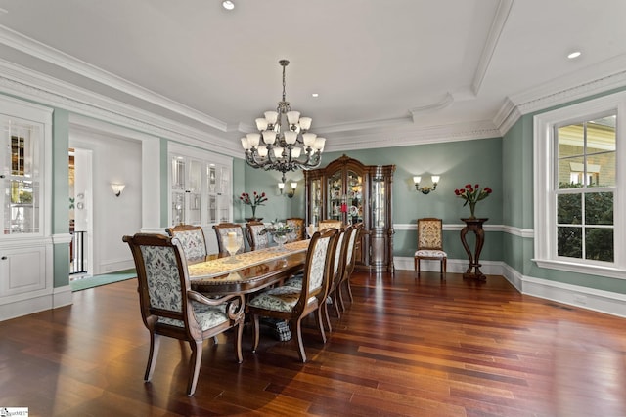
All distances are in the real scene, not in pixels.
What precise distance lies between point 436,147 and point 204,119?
4.18 meters

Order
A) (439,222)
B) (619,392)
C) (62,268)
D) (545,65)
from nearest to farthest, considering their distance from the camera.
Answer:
1. (619,392)
2. (545,65)
3. (62,268)
4. (439,222)

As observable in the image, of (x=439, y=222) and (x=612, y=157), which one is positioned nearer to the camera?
(x=612, y=157)

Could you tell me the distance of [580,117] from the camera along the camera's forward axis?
12.0 feet

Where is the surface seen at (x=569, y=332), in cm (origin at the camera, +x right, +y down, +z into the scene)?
(237, 115, 286)

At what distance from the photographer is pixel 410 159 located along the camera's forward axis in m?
5.88

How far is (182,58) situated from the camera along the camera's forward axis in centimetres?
327

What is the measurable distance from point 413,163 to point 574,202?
258 centimetres

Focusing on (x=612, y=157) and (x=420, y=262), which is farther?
(x=420, y=262)

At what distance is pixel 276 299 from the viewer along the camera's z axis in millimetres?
2438

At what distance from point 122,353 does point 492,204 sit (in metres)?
5.58

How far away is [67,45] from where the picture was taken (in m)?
2.99

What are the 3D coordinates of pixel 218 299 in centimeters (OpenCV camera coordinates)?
(-64, 62, 211)

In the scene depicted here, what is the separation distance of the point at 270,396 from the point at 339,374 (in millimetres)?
513

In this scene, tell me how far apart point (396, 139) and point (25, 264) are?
5.75 metres

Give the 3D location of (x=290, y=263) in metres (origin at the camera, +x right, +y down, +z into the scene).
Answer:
(-0.20, 0.47, 2.64)

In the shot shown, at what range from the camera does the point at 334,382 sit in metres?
2.07

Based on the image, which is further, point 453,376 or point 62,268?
point 62,268

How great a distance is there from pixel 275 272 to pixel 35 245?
3186mm

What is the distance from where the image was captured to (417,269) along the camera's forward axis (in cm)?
538

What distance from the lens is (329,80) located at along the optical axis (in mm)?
3850

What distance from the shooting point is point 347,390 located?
6.50 ft

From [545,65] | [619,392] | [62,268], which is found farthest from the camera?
[62,268]
